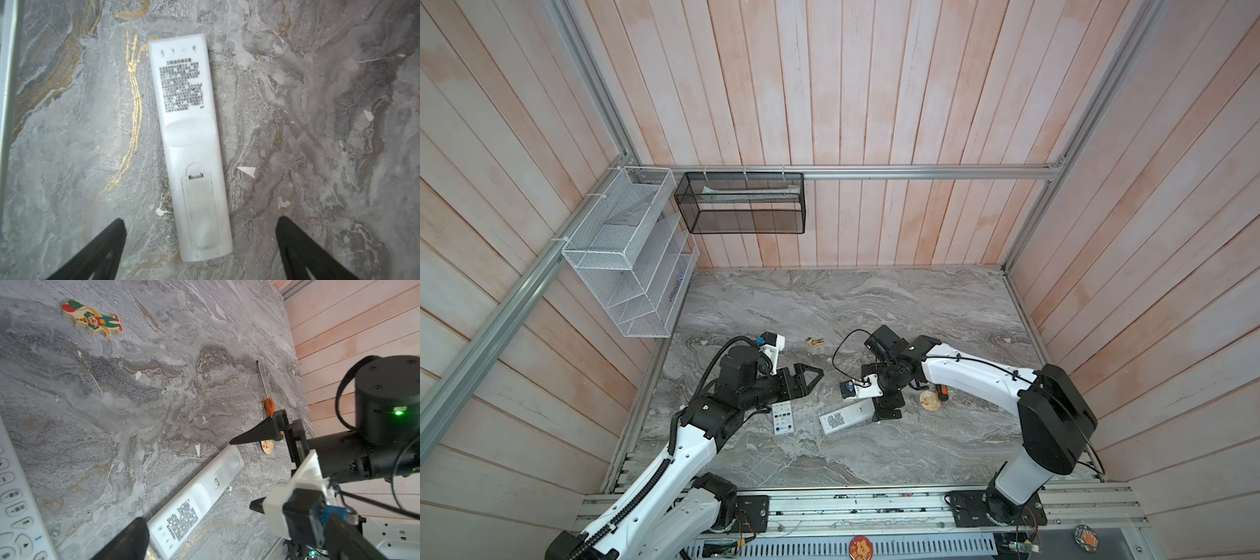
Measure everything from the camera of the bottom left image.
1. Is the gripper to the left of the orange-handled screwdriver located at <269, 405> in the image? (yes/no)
Yes
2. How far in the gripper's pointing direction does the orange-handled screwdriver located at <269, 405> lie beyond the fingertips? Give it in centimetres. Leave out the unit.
36.7
